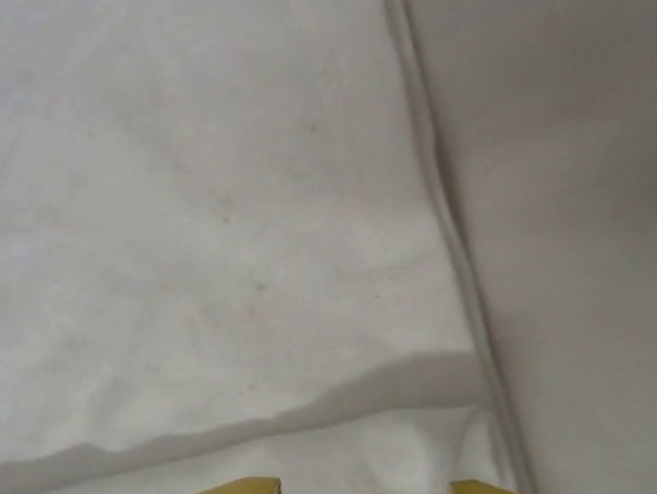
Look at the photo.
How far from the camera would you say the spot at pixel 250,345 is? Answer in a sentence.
It's 163 millimetres away.

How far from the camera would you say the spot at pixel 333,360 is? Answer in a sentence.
It's 153 millimetres away.

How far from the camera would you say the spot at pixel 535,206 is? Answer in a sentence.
It's 128 millimetres away.

